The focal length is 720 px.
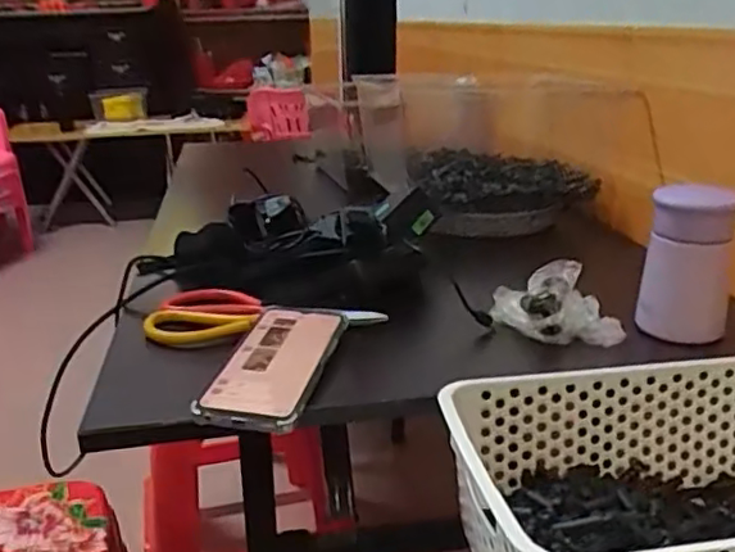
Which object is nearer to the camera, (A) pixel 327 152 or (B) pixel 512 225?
(B) pixel 512 225

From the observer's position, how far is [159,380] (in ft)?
2.36

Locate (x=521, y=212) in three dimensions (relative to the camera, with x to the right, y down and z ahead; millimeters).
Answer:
(188, -77, 883)

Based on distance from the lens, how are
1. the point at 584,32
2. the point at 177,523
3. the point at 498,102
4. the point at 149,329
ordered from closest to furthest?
the point at 149,329 < the point at 584,32 < the point at 498,102 < the point at 177,523

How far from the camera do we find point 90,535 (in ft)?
2.85

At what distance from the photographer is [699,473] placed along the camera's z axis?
588 mm

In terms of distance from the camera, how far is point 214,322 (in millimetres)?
652

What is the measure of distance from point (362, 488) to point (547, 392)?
1.18m

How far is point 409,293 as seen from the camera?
695 millimetres

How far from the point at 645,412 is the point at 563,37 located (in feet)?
2.23

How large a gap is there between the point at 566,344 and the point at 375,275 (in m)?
0.18

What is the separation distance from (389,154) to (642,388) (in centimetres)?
96.6

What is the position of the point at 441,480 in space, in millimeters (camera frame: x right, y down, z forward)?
(165, 455, 1610)

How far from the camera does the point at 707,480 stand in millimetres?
589

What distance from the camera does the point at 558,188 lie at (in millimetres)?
905

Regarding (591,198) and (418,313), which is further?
(591,198)

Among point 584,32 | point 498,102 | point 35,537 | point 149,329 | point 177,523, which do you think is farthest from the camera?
point 177,523

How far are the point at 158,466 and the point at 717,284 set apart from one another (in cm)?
122.4

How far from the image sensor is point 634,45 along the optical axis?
3.034 feet

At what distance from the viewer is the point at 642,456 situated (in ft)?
1.89

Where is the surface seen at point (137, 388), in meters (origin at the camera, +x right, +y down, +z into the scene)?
(-0.229, 0.112, 0.721)

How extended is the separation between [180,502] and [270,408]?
1130 mm

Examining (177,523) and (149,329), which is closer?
(149,329)
